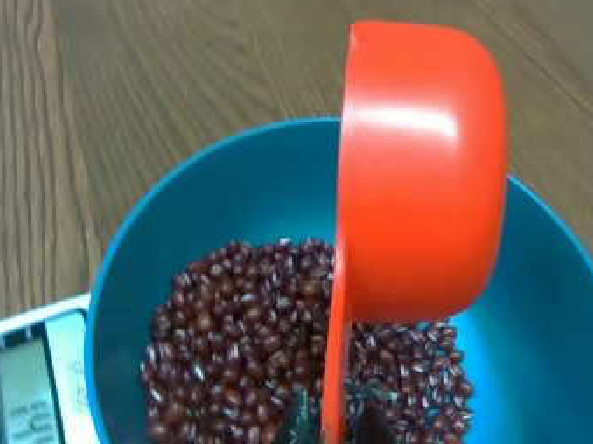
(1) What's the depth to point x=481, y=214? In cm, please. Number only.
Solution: 9.4
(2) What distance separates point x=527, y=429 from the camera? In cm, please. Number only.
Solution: 19.8
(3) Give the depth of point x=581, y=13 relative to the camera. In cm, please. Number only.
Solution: 42.6
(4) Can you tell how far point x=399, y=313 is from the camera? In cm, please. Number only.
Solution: 10.7
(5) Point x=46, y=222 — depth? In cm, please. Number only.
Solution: 30.3
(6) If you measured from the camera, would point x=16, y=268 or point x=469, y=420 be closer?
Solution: point x=469, y=420
